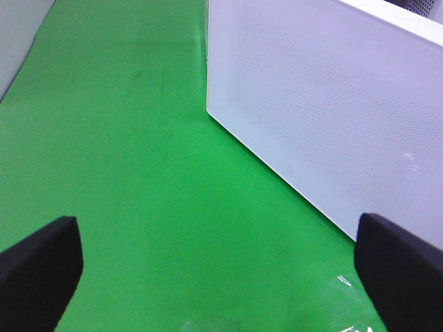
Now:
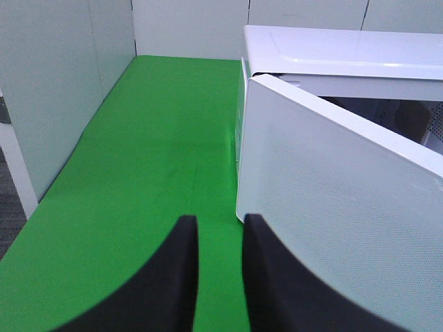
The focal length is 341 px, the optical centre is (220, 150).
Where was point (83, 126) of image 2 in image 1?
[35, 27]
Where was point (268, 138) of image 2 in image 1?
[236, 18]
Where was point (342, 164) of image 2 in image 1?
[313, 35]
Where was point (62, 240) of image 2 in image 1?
[27, 143]
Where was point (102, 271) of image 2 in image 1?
[73, 170]
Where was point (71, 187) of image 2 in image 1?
[30, 91]
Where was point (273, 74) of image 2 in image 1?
out of view
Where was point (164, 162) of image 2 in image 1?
[129, 63]
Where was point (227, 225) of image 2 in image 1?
[199, 122]
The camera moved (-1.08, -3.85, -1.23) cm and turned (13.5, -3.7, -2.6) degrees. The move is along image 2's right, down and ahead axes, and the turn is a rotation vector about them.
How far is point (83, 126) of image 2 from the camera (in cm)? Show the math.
In image 1: (35, 27)
Lens distortion: small
Corrected for the turn = (35, 27) rotated by (-13.5, 3.7, 2.6) degrees = (75, 108)
Disparity in y = 108 - 126 = -18 px
Pixels from centre = 108 - 150 = -42 px
Depth = (focal length × move down - pixels from centre × move ahead) / disparity = (341 × (-3.85) - (-42) × (-1.23)) / (-18) = (-1312.85 - 51.66) / (-18) = -1364.51 / (-18) = 75.8 cm
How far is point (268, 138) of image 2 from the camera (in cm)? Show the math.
In image 1: (236, 18)
Lens distortion: small
Corrected for the turn = (236, 18) rotated by (-13.5, 3.7, 2.6) degrees = (261, 105)
Disparity in y = 105 - 138 = -33 px
Pixels from centre = 105 - 150 = -45 px
Depth = (focal length × move down - pixels from centre × move ahead) / disparity = (341 × (-3.85) - (-45) × (-1.23)) / (-33) = (-1312.85 - 55.35) / (-33) = -1368.2 / (-33) = 41.5 cm
